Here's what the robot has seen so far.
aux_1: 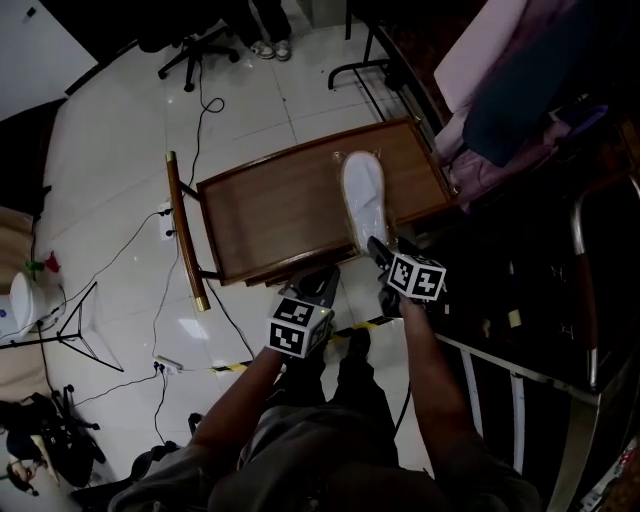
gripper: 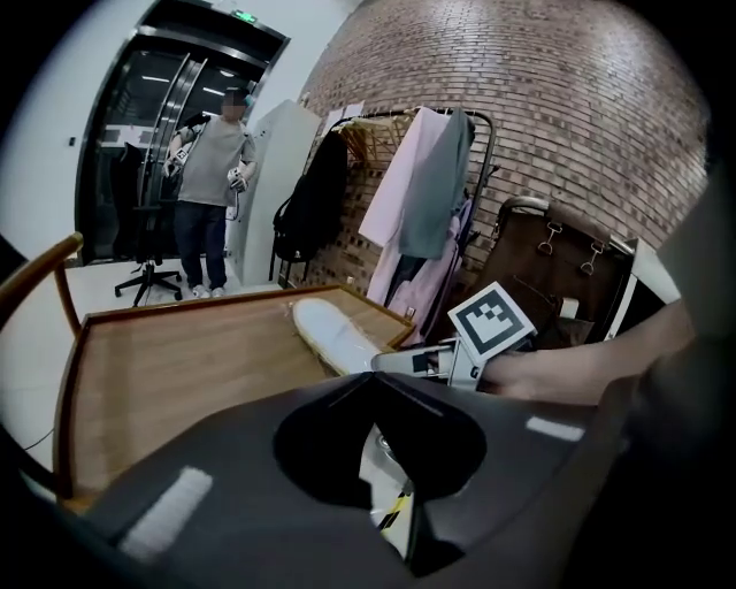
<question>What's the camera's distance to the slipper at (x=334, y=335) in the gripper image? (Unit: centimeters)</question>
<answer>Approx. 30.8 cm</answer>
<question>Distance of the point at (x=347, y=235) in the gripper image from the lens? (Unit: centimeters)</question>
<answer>Approx. 123.0 cm</answer>
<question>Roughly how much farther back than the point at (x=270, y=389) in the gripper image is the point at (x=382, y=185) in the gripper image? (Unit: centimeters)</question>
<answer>Approx. 30.3 cm</answer>
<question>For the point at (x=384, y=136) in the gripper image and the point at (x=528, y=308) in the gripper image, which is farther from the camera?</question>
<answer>The point at (x=384, y=136) in the gripper image</answer>
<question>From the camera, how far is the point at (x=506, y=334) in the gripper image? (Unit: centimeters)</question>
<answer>Approx. 13.1 cm</answer>
